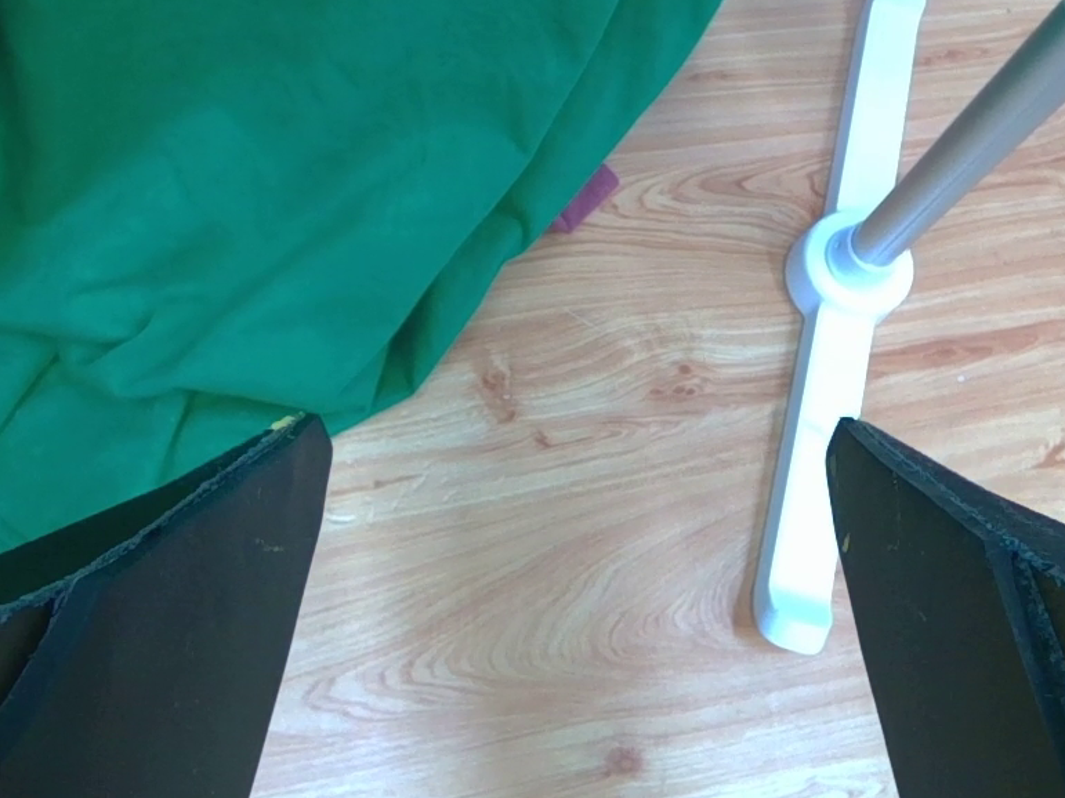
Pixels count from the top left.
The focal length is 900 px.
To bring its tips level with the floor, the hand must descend 10.4 in.
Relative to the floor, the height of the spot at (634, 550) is 0.0 in.
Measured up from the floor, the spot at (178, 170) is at 3.8 in.
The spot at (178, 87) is 5.1 in above the floor.
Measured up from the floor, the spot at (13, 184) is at 4.0 in.
